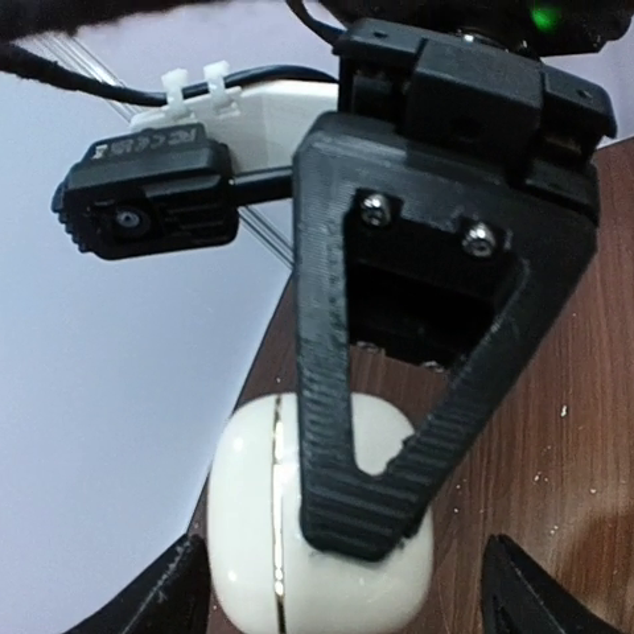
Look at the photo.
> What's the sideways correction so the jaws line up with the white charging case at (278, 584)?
1.2 cm to the left, roughly.
